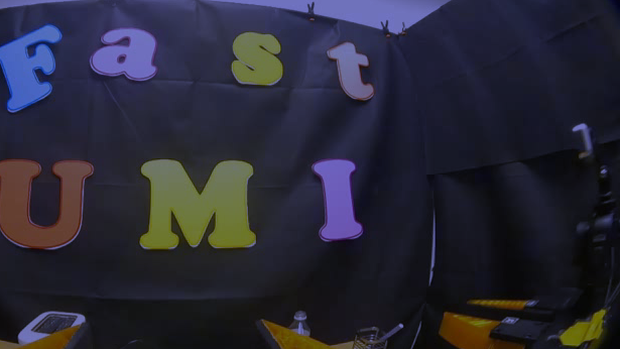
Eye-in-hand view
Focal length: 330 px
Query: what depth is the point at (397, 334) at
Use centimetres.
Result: 93.4
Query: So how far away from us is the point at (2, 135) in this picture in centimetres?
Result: 60.7
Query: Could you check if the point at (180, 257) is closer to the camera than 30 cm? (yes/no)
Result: no
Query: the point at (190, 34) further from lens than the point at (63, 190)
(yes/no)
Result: yes
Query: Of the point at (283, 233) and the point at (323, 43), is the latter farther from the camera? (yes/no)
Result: yes
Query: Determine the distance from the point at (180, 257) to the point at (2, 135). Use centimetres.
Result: 69.1
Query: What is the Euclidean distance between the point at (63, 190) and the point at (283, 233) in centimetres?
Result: 65.6
